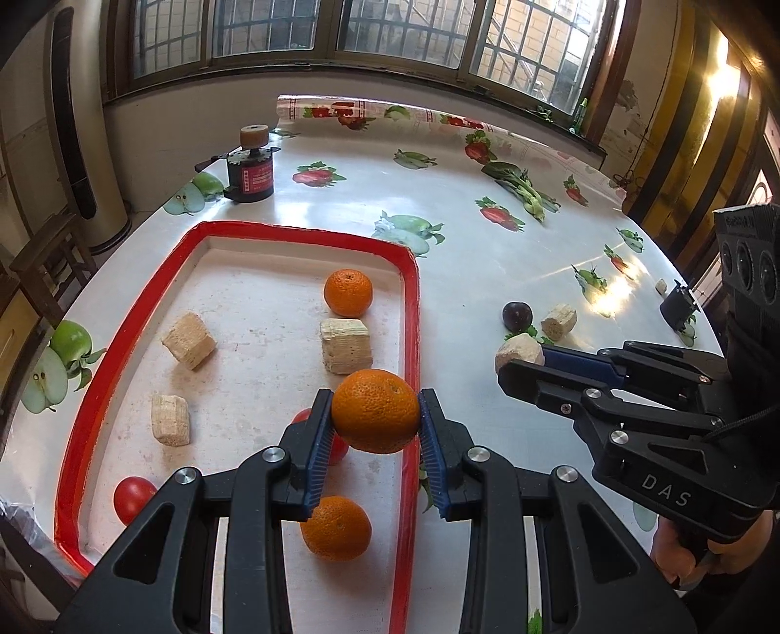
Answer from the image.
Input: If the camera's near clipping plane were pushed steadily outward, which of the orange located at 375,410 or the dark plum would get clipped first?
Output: the orange
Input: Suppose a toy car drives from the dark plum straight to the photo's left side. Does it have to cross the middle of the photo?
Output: yes
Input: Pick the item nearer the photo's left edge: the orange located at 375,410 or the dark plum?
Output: the orange
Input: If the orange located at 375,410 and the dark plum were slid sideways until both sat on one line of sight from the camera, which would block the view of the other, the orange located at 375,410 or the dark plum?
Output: the orange
